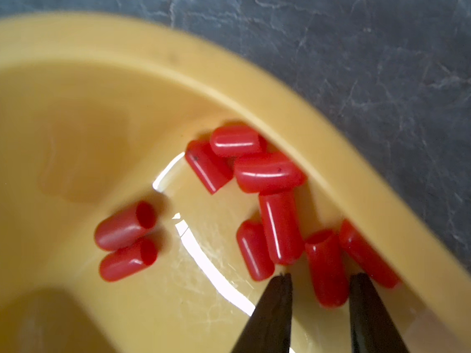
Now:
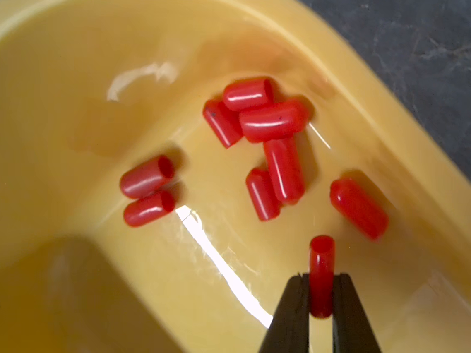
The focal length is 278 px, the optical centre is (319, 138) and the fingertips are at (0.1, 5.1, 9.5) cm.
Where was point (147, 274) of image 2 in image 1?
[129, 329]
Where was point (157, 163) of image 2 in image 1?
[136, 211]
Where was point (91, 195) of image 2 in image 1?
[64, 246]
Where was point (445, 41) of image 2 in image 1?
[458, 68]
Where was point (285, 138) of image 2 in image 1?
[284, 191]
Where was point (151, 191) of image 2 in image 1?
[130, 242]
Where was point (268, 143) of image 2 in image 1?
[264, 197]
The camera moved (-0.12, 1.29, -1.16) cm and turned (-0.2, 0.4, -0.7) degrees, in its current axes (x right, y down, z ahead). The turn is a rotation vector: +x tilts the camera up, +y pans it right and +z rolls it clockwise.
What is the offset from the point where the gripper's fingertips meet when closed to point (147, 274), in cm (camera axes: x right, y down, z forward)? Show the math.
Same point in image 1: (129, 329)
Lens distortion: small
Without the rotation = (129, 329) rotated by (0.2, -0.4, 0.7) degrees = (124, 326)
Disparity in y = 326 − 274 = 52 px
Pixels from centre = 326 − 138 = 188 px
Depth = (focal length × move down − pixels from centre × move ahead) / disparity = (278 × 1.29 − 188 × (-1.16)) / 52 = (358.62 − (-218.08)) / 52 = 576.7 / 52 = 11.1 cm
Right of the camera ≈ -6.9 cm
Down from the camera ≈ 5.1 cm
Offset = (right, down, depth) − fingertips = (-6.9, 5.1, 11.1) − (0.1, 5.1, 9.5) = (-7.0, 0.0, 1.6) cm
Between the fingers? no
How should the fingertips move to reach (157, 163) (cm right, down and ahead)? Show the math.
Same point in image 1: (136, 211)
Lens distortion: small
Without the rotation = (136, 211) rotated by (0.2, -0.4, 0.7) degrees = (132, 208)
Disparity in y = 208 − 163 = 45 px
Pixels from centre = 208 − 138 = 70 px
Depth = (focal length × move down − pixels from centre × move ahead) / disparity = (278 × 1.29 − 70 × (-1.16)) / 45 = (358.62 − (-81.2)) / 45 = 439.82 / 45 = 9.8 cm
Right of the camera = (x − centre x) × depth / focal length = (157 − 319) × 9.8 / 278 = -5.7 cm
Down from the camera = (y − centre y) × depth / focal length = (163 − 138) × 9.8 / 278 = 0.9 cm
Offset = (right, down, depth) − fingertips = (-5.7, 0.9, 9.8) − (0.1, 5.1, 9.5) = (-5.8, -4.2, 0.3) cm
Between the fingers? no
